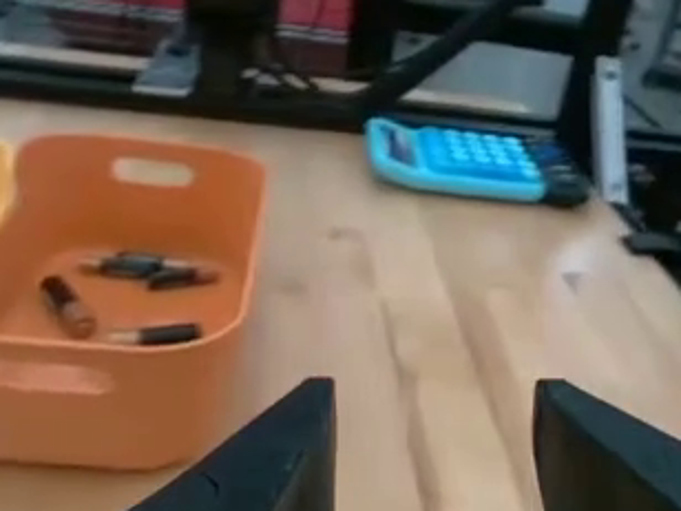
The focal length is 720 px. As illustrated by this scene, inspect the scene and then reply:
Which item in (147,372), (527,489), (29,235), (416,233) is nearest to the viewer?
(147,372)

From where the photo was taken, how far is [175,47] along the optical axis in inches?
32.01

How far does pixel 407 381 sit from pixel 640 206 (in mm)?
539

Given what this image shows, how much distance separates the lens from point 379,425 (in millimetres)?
350

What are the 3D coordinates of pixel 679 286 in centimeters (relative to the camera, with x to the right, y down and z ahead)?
(26.4, 2.4, 54.1)

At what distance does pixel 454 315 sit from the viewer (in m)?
0.460

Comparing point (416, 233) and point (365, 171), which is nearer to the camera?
point (416, 233)

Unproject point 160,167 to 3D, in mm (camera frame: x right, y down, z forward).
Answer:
(-108, -53, 444)

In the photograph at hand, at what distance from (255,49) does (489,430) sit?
47.6 centimetres

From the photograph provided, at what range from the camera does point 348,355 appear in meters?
0.405

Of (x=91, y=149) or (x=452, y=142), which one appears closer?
(x=91, y=149)

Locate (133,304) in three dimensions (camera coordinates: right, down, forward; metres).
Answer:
(-0.119, 0.028, 0.420)

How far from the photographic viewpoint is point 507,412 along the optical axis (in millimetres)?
369

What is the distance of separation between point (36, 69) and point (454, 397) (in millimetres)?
560

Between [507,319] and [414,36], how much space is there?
33.80 inches

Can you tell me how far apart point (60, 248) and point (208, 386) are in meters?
0.194

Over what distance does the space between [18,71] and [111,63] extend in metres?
0.092

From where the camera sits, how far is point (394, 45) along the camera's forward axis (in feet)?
3.987

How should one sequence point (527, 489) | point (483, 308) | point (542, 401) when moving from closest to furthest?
1. point (542, 401)
2. point (527, 489)
3. point (483, 308)

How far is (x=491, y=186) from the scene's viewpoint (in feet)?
2.062

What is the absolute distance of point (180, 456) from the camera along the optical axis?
0.315 metres

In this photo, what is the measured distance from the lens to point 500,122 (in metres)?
0.799
